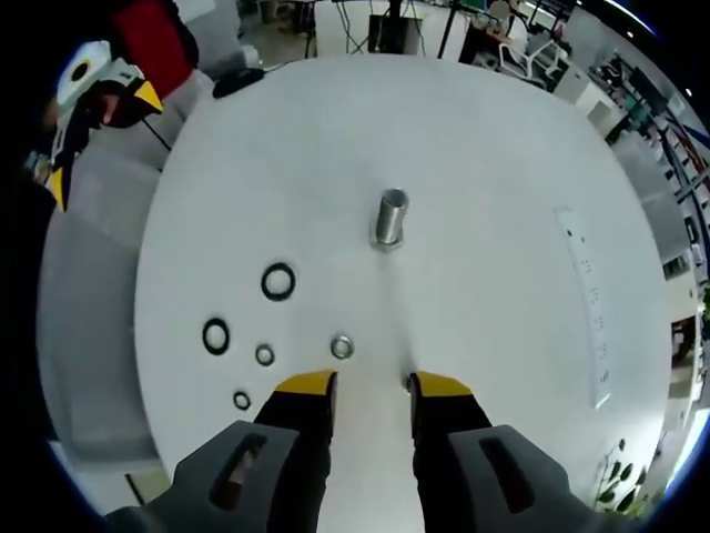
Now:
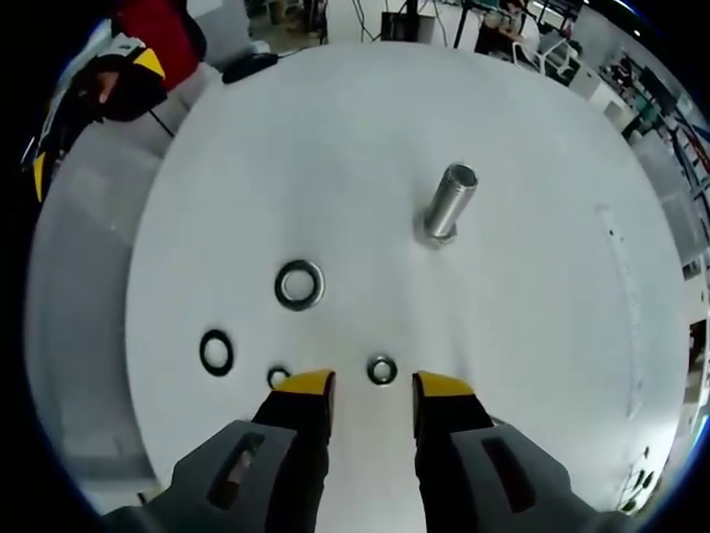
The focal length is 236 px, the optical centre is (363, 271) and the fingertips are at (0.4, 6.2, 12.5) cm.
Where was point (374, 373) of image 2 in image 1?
[335, 350]
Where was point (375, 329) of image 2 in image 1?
[338, 316]
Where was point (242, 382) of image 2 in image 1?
[236, 359]
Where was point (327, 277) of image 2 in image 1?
[299, 276]
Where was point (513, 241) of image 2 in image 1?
[459, 243]
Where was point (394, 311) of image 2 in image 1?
[351, 303]
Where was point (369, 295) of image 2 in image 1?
[332, 290]
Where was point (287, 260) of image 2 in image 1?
[270, 263]
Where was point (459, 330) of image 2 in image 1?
[406, 319]
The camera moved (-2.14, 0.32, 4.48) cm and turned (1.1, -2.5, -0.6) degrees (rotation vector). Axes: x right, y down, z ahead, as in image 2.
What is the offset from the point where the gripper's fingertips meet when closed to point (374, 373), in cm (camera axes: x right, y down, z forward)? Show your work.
In image 1: (335, 350)
Lens distortion: small
Without the rotation = (335, 350) rotated by (-1.1, 2.5, 0.6) degrees = (344, 354)
Disparity in x = 344 - 374 = -30 px
Pixels from centre = 344 - 363 = -19 px
Depth = (focal length * move right - pixels from centre * move ahead) / disparity = (236 * (-2.14) - (-19) * 4.48) / (-30) = (-505.04 - (-85.12)) / (-30) = -419.92 / (-30) = 14.0 cm
Right of the camera: about 0.7 cm
Down from the camera: about 6.5 cm
From the fingertips = (right, down, depth) - fingertips = (0.7, 6.5, 14.0) - (0.4, 6.2, 12.5) = (0.3, 0.3, 1.5) cm
Between the fingers? maybe
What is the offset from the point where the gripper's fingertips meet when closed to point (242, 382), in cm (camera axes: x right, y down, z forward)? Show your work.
In image 1: (236, 359)
Lens distortion: too large to triangulate
Depth: about 13.5 cm
Right of the camera: about -8.4 cm
Down from the camera: about 7.7 cm
From the fingertips = (right, down, depth) - fingertips = (-8.4, 7.7, 13.5) - (0.4, 6.2, 12.5) = (-8.8, 1.5, 1.0) cm
Between the fingers? no
